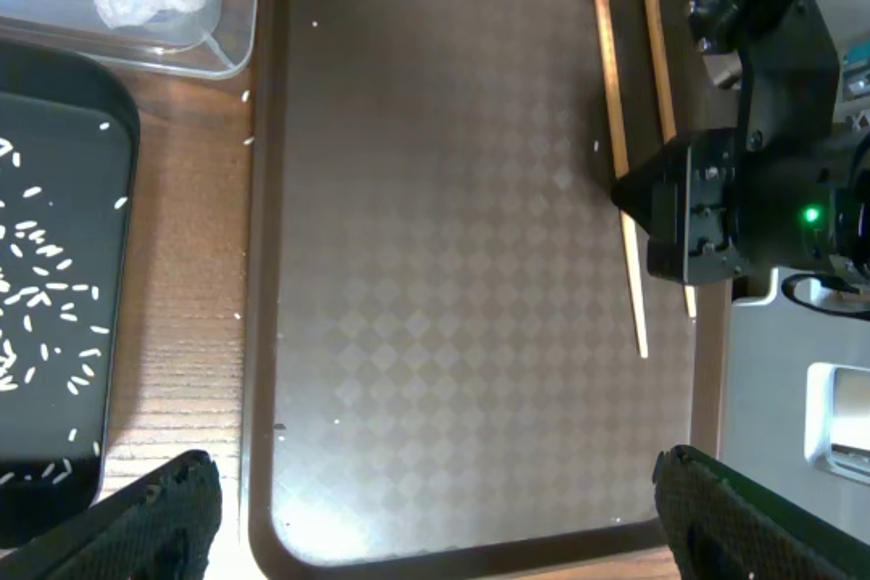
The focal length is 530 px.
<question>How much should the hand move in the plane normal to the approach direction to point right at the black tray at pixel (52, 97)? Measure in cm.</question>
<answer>left: 16.4, up: 4.9</answer>
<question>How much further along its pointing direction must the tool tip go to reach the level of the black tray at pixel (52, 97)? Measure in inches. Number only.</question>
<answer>6.5</answer>
